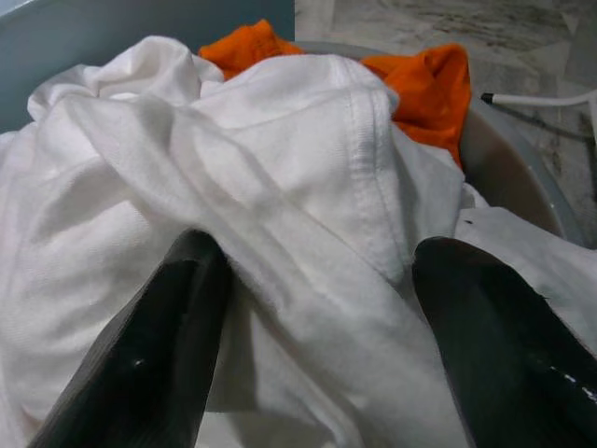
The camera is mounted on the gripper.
**Question:** Is the spot at pixel (334, 434) less than 2 in out from the lens?
(A) Yes (B) No
**Answer:** B

**Question:** Distance of the spot at pixel (554, 281) from the lens?
(A) 3 in (B) 5 in
**Answer:** B

**Question:** How far does the camera sit from the spot at pixel (364, 289)?
(A) 1 in (B) 2 in (C) 3 in
**Answer:** C

